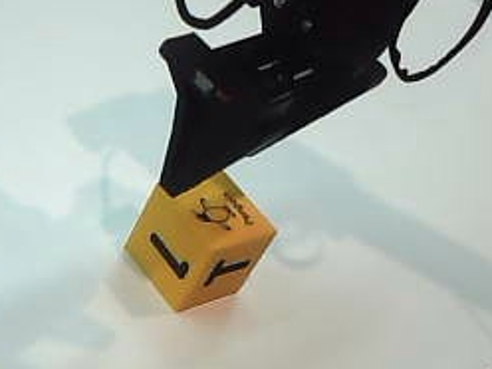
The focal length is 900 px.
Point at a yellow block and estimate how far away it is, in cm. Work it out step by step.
Position in the image: (195, 243)
Edges: (151, 278), (245, 195)
Span in the image = √((245 − 151)² + (278 − 195)²) = 125 px
True span ≈ 6.7 cm
Distance = focal length × true span / span in the image = 900 × 6.7 / 125 = 48.2 cm
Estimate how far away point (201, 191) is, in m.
0.474
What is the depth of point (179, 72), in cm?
39.1
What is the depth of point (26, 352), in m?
0.419
